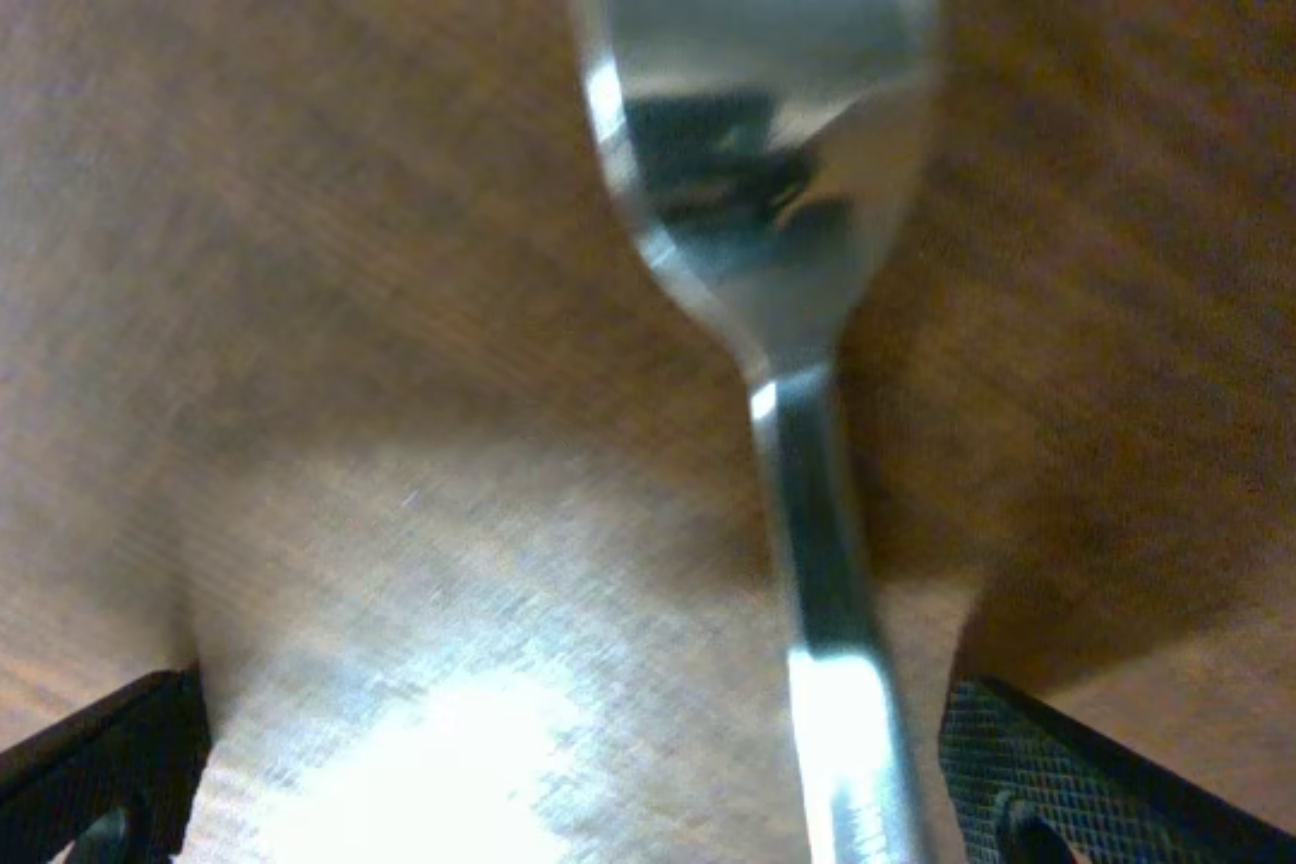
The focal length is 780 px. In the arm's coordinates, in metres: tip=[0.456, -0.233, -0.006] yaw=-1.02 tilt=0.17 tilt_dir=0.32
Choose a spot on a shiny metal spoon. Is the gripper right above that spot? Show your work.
Shiny metal spoon: pixel (757, 97)
Spot straight below the gripper: (564, 703)
Offset right in the image: about 0.019 m
Offset up in the image: about 0.071 m
Image right, in the arm's axes = (cos(yaw), sin(yaw)) = (cos(-1.02), sin(-1.02)) = (0.523, -0.852)
Image up, in the arm's axes = (-sin(yaw), cos(yaw)) = (0.852, 0.523)
Move = offset right * image right + offset up * image up = 0.019 * (0.523, -0.852) + 0.071 * (0.852, 0.523) = (0.070, 0.021) m
Target = tip + move = (0.456, -0.233) + (0.070, 0.021) = (0.526, -0.212) m
Distance to move = sqrt(0.070^2 + 0.021^2) = 0.073 m
Lined up (within 0.02 m)? 0.073 >= 0.02, so no
